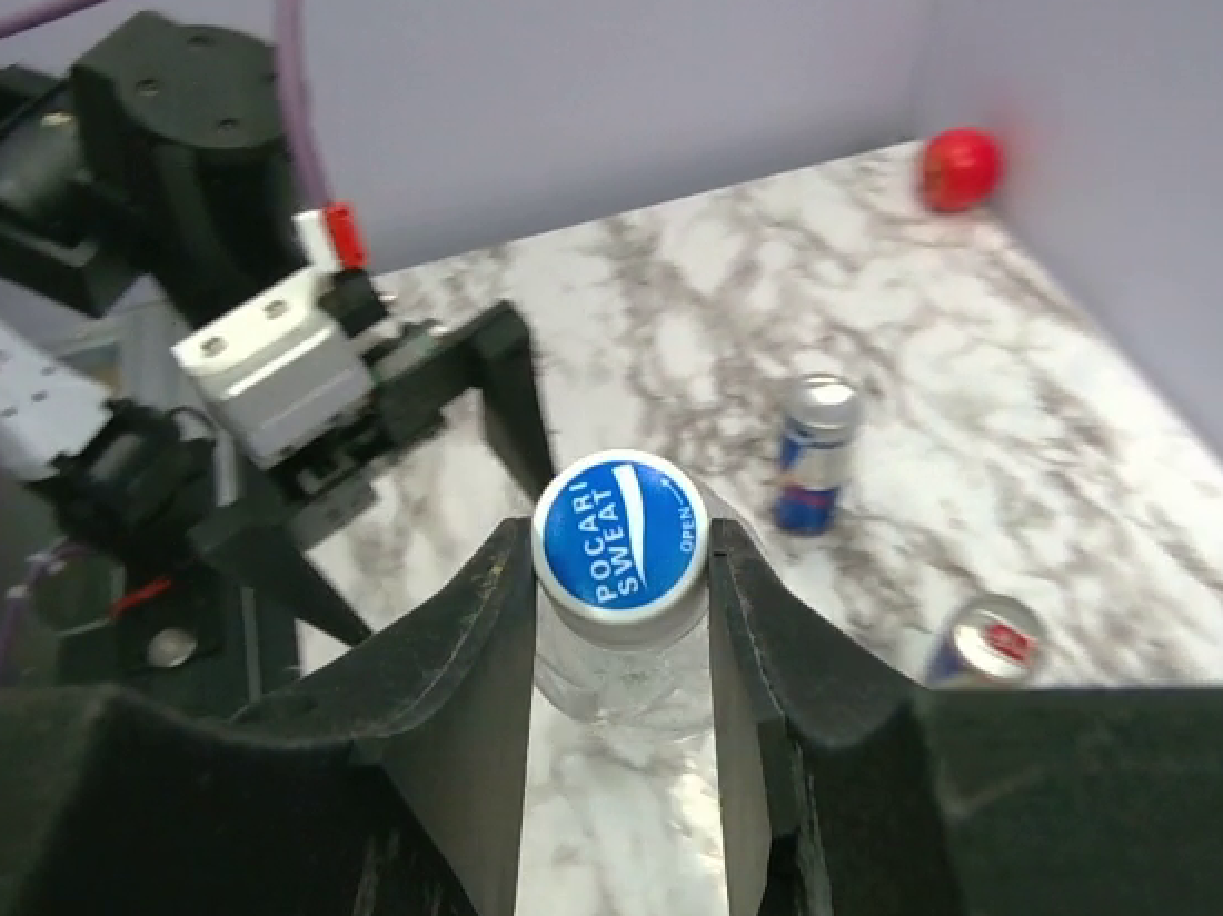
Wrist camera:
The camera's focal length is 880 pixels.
### Taking error as where the robot ended minus where it should be, in image x increasing rightward: if it should be at the blue cap @ (619, 521) but ended at the marble @ (1023, 470), is the error negative or positive?
positive

### Which side of the blue cap @ (619, 521) is the inner side, facing the marble @ (1023, 470), in the image, right or left?
right

